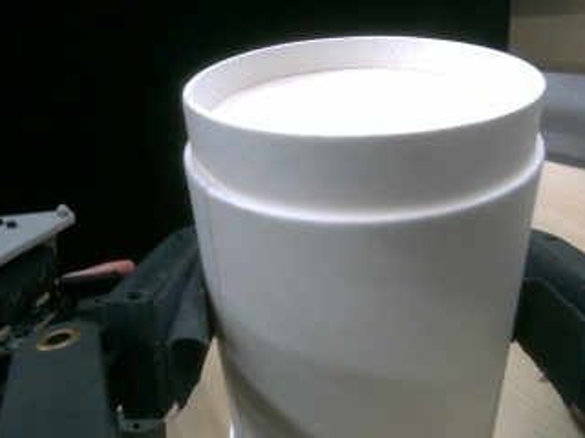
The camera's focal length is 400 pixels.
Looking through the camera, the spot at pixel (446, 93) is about 7.2cm away.
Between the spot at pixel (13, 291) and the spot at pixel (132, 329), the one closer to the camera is the spot at pixel (132, 329).
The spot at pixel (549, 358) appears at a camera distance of 7.6cm.
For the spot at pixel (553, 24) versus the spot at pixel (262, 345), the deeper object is the spot at pixel (553, 24).
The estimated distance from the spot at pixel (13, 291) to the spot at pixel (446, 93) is 21.8cm.
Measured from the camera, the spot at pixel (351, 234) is 5.2cm away.
